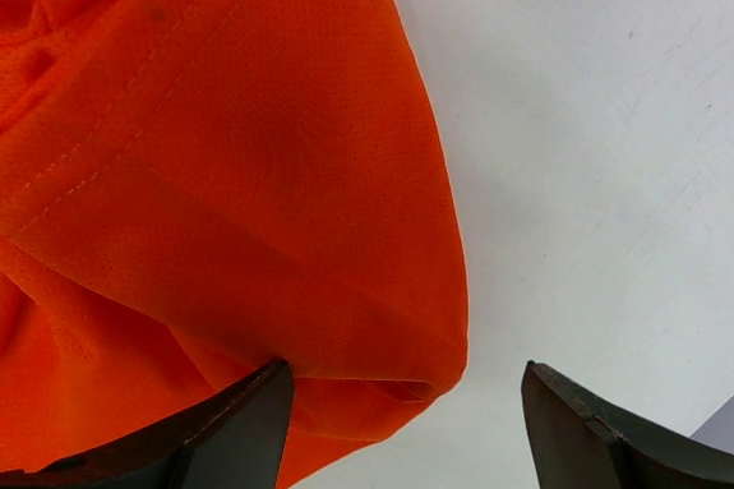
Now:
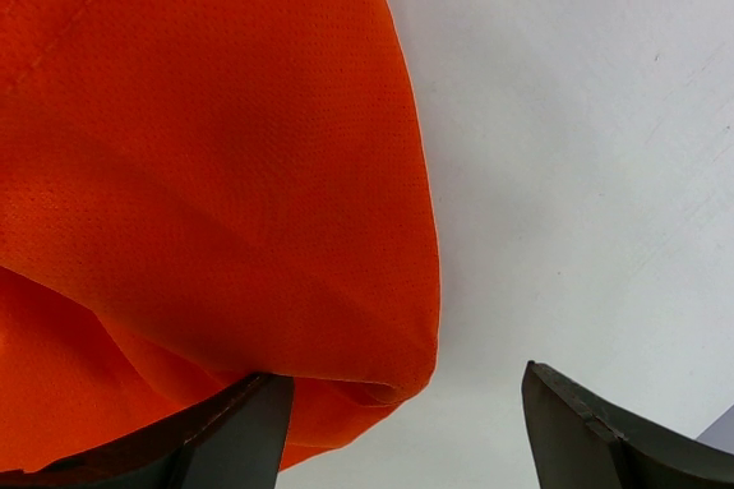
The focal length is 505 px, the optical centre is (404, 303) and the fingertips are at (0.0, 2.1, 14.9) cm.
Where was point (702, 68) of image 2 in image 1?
[679, 45]
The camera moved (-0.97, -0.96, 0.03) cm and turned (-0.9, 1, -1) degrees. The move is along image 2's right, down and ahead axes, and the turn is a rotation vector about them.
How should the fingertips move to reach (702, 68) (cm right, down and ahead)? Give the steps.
In image 1: (679, 45)
Lens distortion: small
Without the rotation = (679, 45) rotated by (0.9, -1, 1) degrees = (674, 42)
Shift in x = 674 − 702 = -28 px
Pixels from centre = 674 − 404 = 270 px
Depth = (focal length × move right − pixels from centre × move ahead) / shift = (505 × (-0.97) − 270 × 0.03) / (-28) = (-489.85 − 8.1) / (-28) = -497.95 / (-28) = 17.8 cm
Right of the camera ≈ 10.7 cm
Down from the camera ≈ -8.4 cm
From the fingertips = (right, down, depth) − fingertips = (10.7, -8.4, 17.8) − (0.0, 2.1, 14.9) = (10.7, -10.5, 2.9) cm
Between the fingers? no
